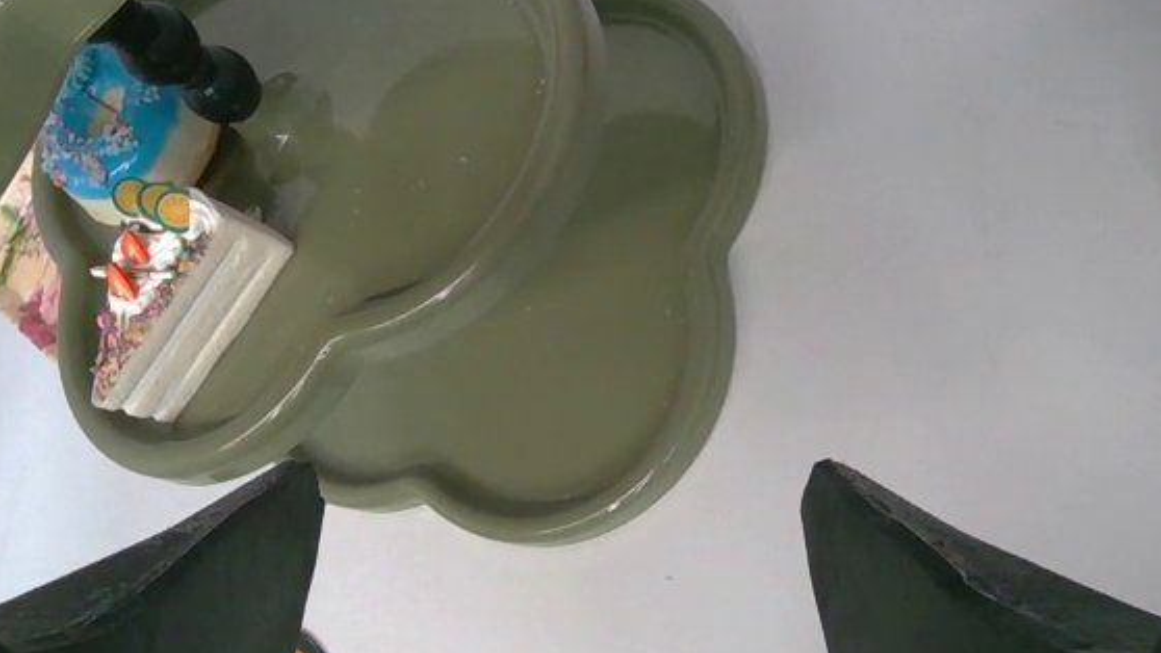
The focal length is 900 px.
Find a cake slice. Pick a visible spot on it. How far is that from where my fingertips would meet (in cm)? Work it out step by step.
Where the fingertips would meet: pixel (562, 478), depth ≈ 14.9 cm
Cake slice: pixel (198, 260), depth ≈ 26.4 cm
Ahead = object depth - fingertip depth = 26.4 - 14.9 = 11.5 cm
Right of the fingertips ≈ -10.9 cm
Down from the fingertips ≈ -5.1 cm
Straight-line distance = √(ahead² + right² + down²) = √(11.5² + (-10.9)² + (-5.1)²) = 16.6 cm
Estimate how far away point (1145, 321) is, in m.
0.284
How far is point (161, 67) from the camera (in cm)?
25.8
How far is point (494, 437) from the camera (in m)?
0.382
